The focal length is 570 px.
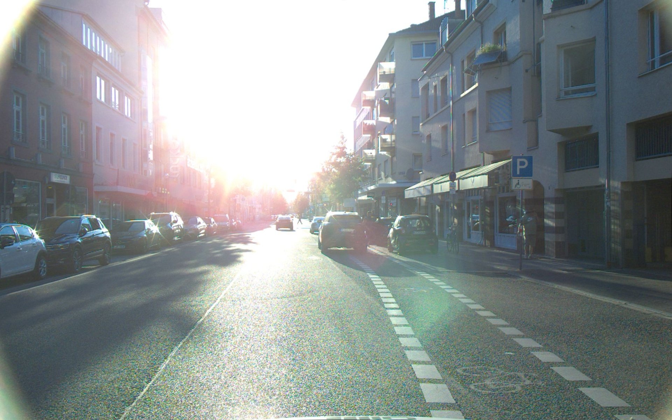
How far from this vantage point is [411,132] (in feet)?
160

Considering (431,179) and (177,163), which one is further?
(177,163)

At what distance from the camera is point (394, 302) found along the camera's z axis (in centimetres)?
1018

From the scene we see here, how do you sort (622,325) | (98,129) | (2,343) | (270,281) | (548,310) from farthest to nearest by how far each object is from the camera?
(98,129) > (270,281) > (548,310) > (622,325) > (2,343)

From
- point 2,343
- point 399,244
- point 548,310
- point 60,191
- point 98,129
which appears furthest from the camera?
point 98,129

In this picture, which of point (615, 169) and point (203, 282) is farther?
point (615, 169)

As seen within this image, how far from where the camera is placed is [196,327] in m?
7.80

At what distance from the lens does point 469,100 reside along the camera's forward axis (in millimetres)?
28681

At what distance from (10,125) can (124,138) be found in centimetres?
1495

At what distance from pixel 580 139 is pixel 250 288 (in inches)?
480

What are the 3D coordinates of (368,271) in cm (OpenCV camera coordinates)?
(75, 175, 1603)

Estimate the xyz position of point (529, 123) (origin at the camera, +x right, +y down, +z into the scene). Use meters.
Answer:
(7.26, -3.04, 21.81)

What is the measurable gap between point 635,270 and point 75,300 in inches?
532

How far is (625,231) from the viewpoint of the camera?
15.6 metres

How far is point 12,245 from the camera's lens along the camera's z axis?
13199 mm

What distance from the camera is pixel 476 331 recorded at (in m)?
7.61

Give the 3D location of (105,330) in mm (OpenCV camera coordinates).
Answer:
(-3222, 1604, 7704)

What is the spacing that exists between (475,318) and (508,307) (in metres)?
1.31

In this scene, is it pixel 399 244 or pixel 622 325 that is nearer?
pixel 622 325

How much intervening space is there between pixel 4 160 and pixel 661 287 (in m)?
22.1

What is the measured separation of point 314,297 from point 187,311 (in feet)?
8.55

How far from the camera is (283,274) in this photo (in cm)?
1514

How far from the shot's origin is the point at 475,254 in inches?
864
